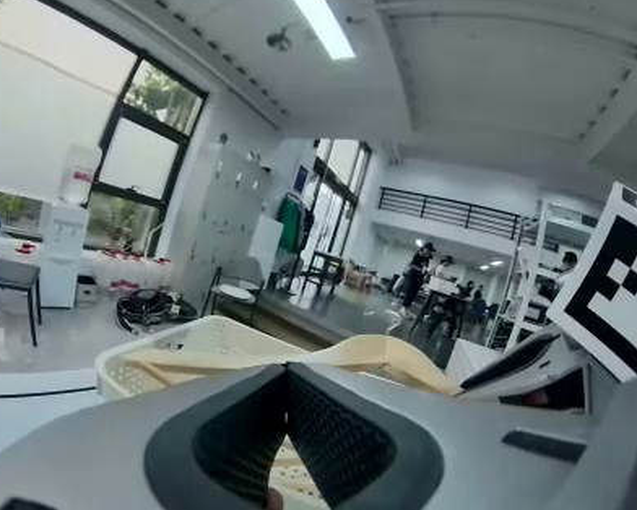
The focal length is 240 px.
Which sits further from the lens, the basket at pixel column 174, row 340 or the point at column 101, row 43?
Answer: The point at column 101, row 43
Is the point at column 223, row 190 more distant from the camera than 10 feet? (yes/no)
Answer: No
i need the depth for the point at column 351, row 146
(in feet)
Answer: 15.9 feet
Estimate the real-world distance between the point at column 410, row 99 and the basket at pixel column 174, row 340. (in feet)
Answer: 9.3 feet
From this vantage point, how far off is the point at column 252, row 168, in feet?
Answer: 8.9 feet
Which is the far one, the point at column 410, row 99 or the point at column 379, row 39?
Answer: The point at column 410, row 99
